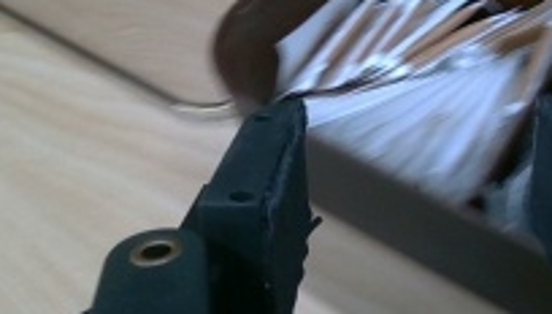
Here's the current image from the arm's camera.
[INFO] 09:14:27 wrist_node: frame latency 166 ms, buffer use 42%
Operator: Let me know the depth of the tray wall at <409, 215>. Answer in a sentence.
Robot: From the viewpoint of this photo, the tray wall at <409, 215> is 19.9 cm away.
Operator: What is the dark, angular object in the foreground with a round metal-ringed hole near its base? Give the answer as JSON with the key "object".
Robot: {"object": "gripper finger"}
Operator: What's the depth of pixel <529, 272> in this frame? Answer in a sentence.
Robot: In camera coordinates, pixel <529, 272> has a depth of 17.3 cm.
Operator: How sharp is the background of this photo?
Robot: Blurry, not sharp
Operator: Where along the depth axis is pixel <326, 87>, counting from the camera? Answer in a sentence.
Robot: The estimated depth of pixel <326, 87> from the camera is 25.1 cm.
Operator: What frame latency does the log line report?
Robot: 166 ms
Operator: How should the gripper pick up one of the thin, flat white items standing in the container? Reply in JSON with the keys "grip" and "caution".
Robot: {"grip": "pinch one item gently by its exposed top edge and lift it straight up", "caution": "avoid squeezing hard or dragging the neighbouring items along"}
